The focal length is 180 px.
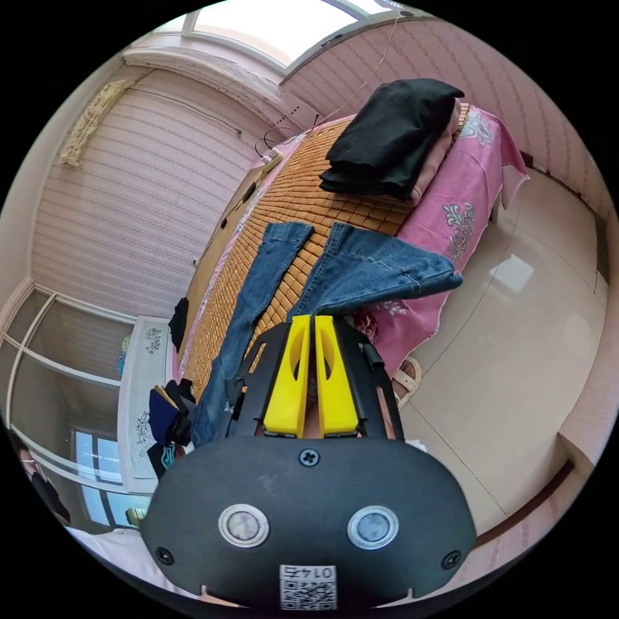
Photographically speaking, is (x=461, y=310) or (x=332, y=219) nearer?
(x=332, y=219)

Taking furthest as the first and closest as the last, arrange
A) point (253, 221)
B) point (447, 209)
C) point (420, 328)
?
point (253, 221)
point (420, 328)
point (447, 209)

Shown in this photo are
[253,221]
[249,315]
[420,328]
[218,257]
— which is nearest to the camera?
[420,328]

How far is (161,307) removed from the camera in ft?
6.46

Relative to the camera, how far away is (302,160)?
68.6cm

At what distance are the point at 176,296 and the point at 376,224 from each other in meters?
2.58

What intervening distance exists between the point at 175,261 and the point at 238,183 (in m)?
1.19

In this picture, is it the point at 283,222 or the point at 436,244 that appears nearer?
the point at 436,244

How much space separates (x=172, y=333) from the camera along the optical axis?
1739mm

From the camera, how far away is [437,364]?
652 mm

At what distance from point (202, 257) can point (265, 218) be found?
1554mm

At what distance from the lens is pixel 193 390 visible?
95.7cm

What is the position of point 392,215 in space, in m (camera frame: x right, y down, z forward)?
(0.159, -0.196, 0.305)

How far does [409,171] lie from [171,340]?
8.529 ft

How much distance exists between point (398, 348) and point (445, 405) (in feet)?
1.73

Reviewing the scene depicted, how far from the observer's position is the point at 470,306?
1.959 feet

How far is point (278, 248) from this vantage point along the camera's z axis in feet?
1.85

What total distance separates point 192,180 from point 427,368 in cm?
255.6

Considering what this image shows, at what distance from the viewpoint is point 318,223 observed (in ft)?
1.51

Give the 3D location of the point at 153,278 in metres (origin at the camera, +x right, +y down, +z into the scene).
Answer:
(-1.967, -0.461, 1.710)

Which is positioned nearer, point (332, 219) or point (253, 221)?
point (332, 219)

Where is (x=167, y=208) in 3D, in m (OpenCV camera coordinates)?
(-1.572, -1.167, 1.399)

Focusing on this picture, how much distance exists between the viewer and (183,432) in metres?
0.76
